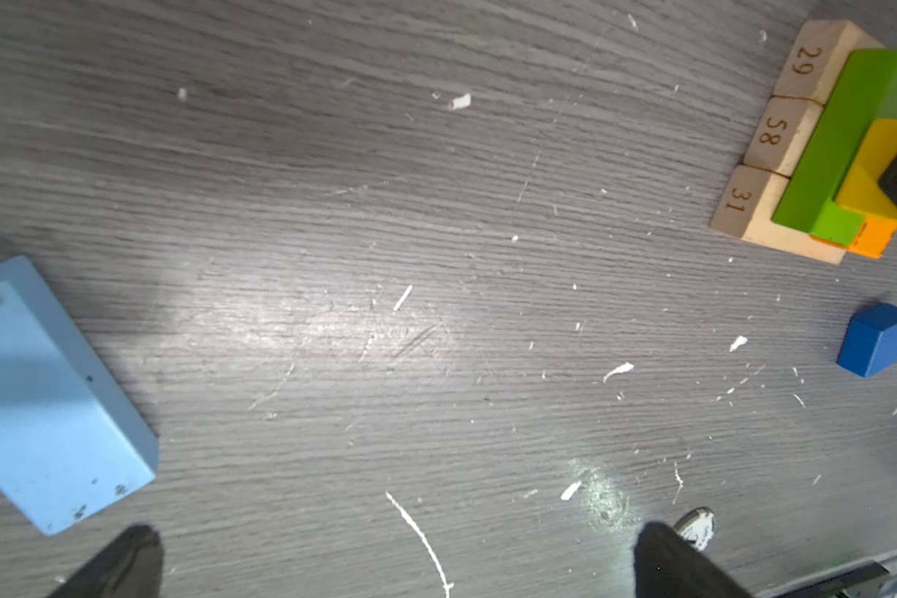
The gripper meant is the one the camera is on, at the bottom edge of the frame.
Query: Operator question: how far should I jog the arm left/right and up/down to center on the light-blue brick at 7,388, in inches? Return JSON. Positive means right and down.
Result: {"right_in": -3.3, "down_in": -0.7}
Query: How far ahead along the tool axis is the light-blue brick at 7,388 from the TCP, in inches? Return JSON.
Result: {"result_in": 1.0}
